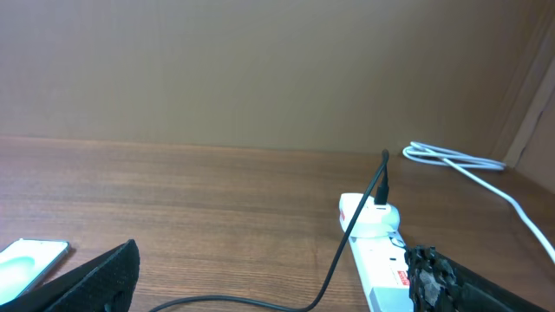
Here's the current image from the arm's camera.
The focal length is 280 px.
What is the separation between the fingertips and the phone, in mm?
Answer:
361
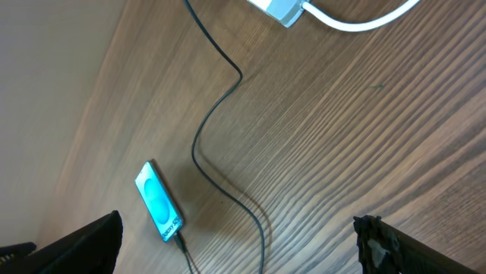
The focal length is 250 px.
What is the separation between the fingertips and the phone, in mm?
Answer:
388
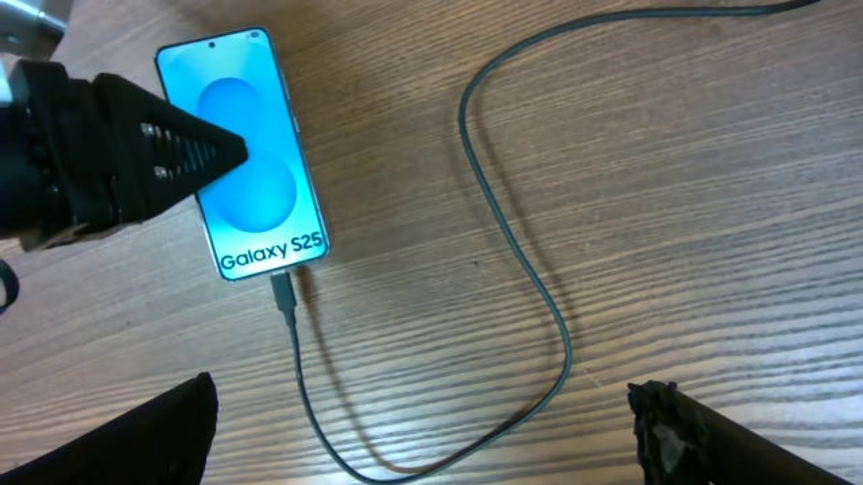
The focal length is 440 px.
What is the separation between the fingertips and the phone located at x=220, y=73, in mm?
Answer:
251
